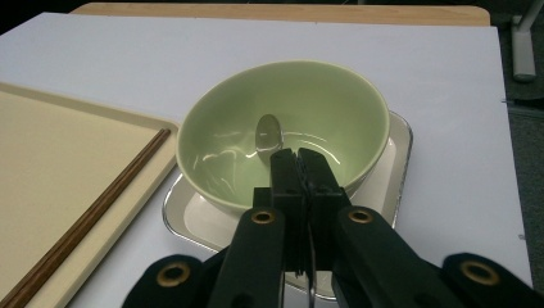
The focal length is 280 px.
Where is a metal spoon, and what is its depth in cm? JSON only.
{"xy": [267, 134], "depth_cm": 20.2}
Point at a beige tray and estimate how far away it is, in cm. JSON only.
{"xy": [44, 159], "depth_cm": 27.4}
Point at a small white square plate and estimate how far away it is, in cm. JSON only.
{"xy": [193, 222], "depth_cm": 20.4}
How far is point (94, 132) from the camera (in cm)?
28.9
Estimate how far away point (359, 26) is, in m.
0.348
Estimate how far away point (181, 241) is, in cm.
19.8
